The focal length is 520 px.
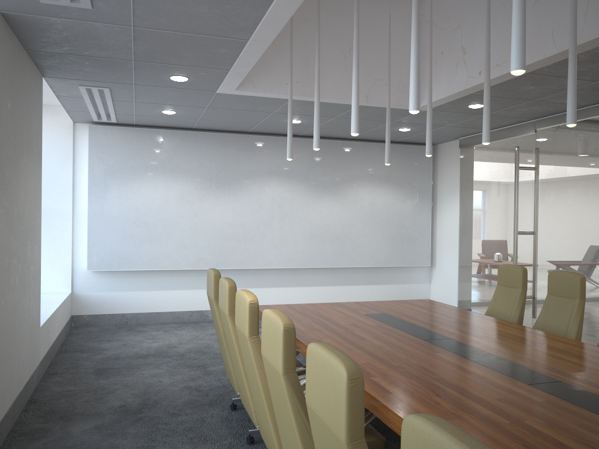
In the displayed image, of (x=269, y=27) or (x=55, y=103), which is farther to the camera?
(x=55, y=103)

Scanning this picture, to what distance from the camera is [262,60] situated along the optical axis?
6.55 meters

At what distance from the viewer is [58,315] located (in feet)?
24.2

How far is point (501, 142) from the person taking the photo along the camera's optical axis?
8.86m

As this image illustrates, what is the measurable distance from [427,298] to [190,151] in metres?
5.73

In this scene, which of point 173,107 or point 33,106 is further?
point 173,107

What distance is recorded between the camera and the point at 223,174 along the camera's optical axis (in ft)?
30.9

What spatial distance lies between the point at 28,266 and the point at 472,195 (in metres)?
7.40

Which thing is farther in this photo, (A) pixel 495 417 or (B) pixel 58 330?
(B) pixel 58 330

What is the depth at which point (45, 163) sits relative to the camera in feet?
28.5

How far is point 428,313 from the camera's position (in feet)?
18.6

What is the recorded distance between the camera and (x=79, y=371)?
634 centimetres

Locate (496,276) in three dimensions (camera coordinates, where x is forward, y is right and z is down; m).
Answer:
(8.93, 3.39, 0.89)

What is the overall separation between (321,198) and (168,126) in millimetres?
3117

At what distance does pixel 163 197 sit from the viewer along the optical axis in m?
9.11

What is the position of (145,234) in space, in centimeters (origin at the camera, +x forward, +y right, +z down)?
(903, -268, 17)

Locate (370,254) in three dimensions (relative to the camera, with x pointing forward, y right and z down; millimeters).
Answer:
(10317, 1414, 588)

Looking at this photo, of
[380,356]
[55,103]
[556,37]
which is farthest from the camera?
[55,103]

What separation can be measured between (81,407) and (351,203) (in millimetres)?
6349

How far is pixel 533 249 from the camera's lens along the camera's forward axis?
810cm

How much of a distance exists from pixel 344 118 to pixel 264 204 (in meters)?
2.40

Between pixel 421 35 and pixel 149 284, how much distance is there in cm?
608

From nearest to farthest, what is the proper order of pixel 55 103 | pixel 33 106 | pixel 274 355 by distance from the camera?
pixel 274 355 < pixel 33 106 < pixel 55 103
